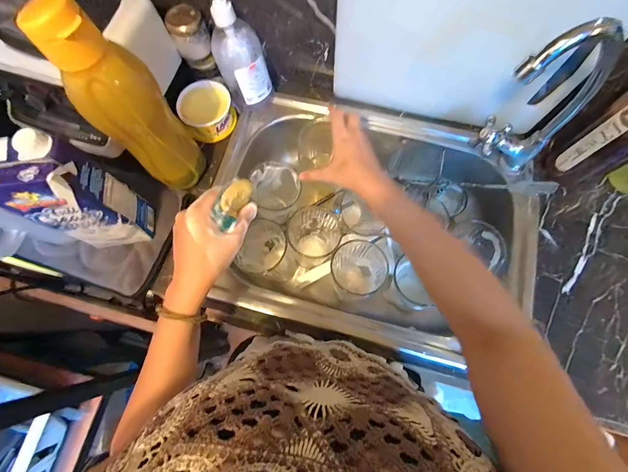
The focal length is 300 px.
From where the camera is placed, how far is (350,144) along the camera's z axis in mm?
400

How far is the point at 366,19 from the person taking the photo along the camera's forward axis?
41.4 centimetres

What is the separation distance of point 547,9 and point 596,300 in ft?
1.298

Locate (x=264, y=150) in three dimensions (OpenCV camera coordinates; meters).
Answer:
(-0.092, -0.159, 0.564)

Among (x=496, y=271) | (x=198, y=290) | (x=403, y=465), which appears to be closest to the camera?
(x=403, y=465)

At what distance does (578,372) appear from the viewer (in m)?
0.420

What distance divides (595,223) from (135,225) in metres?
0.702

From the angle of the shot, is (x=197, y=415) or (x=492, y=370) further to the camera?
(x=492, y=370)

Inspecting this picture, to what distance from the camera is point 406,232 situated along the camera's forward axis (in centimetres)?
35.3

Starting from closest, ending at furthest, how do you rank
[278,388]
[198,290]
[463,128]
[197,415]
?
[197,415] < [278,388] < [198,290] < [463,128]

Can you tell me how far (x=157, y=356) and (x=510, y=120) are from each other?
1.994 feet

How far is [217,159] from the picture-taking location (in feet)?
1.710

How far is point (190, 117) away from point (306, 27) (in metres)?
0.249

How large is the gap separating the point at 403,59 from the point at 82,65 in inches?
16.12

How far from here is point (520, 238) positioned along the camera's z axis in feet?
1.546

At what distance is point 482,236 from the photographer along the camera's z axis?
48.4cm

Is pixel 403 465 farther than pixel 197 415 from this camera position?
No

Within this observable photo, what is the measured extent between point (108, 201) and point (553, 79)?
0.620 meters

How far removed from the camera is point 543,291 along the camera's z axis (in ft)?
1.484

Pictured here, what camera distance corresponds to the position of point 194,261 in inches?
12.81

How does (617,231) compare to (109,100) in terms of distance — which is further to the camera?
(617,231)

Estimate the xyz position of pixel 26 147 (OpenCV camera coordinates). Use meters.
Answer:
(-0.284, -0.087, 0.298)

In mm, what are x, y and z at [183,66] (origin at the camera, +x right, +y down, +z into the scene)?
(-224, -291, 519)
